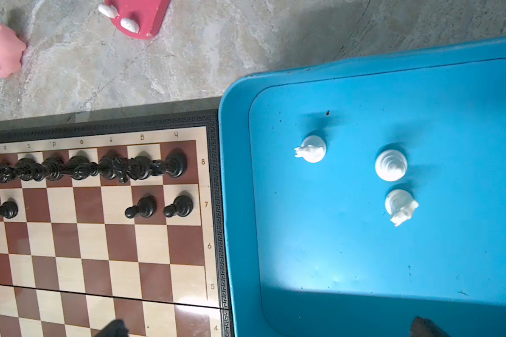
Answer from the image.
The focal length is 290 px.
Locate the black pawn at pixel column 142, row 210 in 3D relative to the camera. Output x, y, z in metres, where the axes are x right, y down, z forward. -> [-0.098, 0.028, 0.223]
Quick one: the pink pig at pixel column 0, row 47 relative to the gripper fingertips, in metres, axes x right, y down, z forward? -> [-0.234, -0.153, 0.157]
